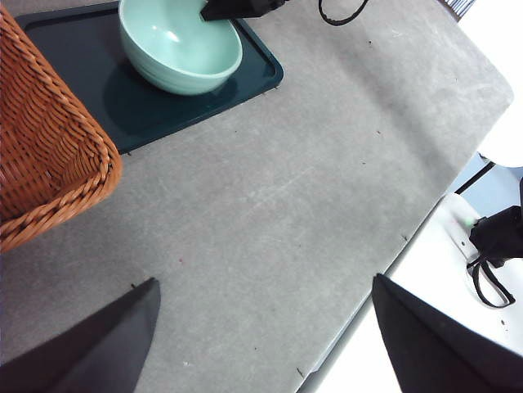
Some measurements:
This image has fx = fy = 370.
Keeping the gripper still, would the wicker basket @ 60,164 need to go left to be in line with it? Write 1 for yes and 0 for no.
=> 0
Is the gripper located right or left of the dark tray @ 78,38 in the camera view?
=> right
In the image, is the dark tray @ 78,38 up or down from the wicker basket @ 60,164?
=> up
